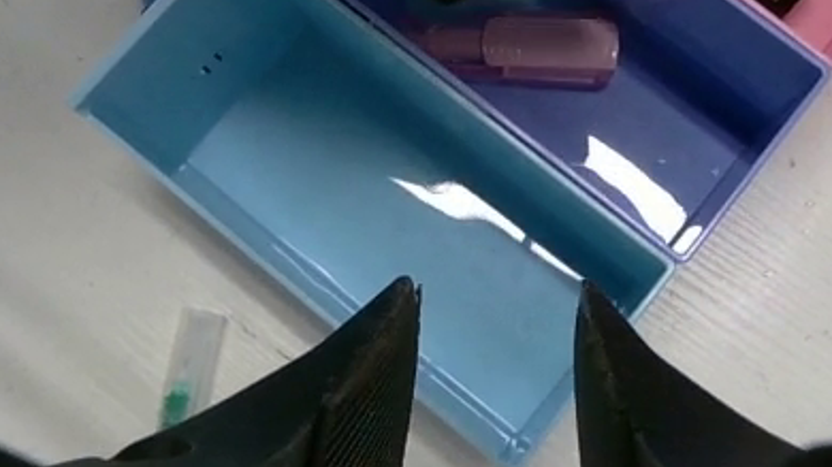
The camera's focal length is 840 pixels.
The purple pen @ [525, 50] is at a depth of 301 mm.
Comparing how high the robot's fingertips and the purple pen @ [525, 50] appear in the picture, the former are lower.
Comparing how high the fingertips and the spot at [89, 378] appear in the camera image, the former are higher.
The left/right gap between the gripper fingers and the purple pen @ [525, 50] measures 4 mm right.
